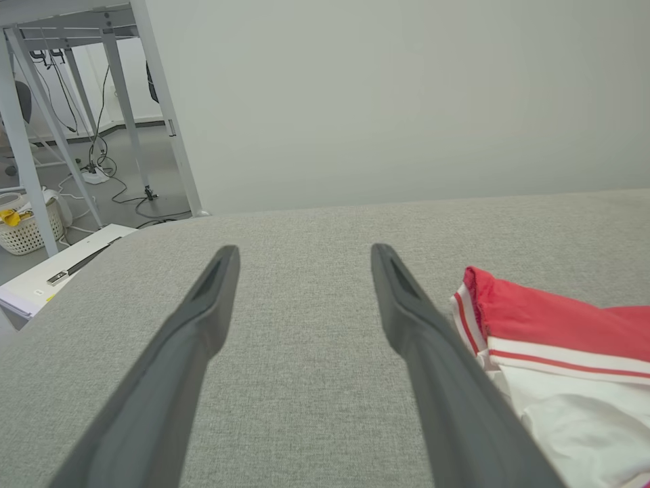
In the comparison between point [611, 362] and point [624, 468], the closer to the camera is point [624, 468].
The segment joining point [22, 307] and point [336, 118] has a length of 0.701 metres.
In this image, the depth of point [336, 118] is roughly 0.613 metres.
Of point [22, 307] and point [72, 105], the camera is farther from point [72, 105].
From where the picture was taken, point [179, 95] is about 0.596 metres away.
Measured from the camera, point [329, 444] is 0.185 metres away.
